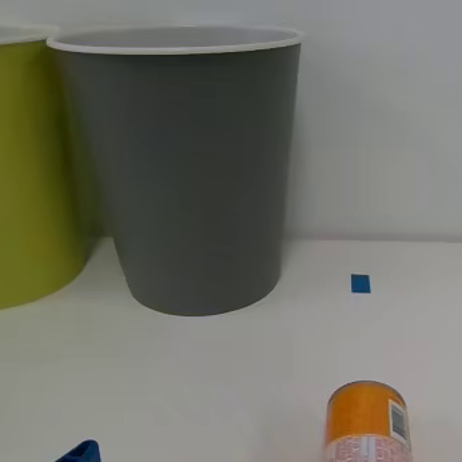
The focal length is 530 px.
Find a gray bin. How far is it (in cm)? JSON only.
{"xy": [190, 156], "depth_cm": 39.4}
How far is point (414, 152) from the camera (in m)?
0.577
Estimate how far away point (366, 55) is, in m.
0.525
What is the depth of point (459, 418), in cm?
37.8
